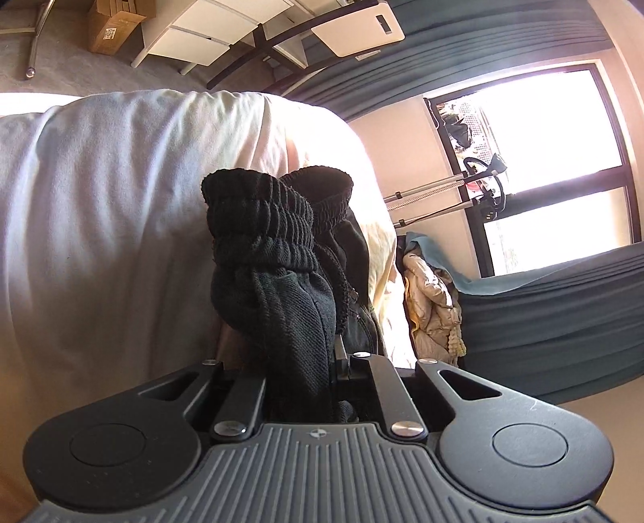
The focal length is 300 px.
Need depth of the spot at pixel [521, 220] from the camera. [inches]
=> It's about 65.2in away.
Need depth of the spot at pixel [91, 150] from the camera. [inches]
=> It's about 6.5in away.
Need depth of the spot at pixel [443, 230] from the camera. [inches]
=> It's about 70.6in away.
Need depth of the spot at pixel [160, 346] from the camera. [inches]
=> It's about 8.5in away.
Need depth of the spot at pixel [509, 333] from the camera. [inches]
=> It's about 66.8in away.
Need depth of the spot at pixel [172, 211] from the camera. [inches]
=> It's about 9.5in away.
